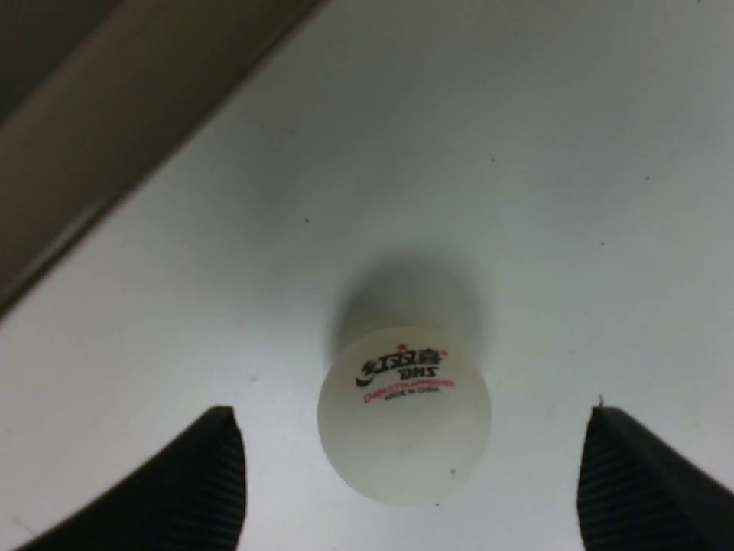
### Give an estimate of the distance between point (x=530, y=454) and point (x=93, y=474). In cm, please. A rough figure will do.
11

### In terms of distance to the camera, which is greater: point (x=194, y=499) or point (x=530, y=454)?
point (x=530, y=454)

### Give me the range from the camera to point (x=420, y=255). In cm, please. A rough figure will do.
17

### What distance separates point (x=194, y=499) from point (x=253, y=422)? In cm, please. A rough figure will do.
8

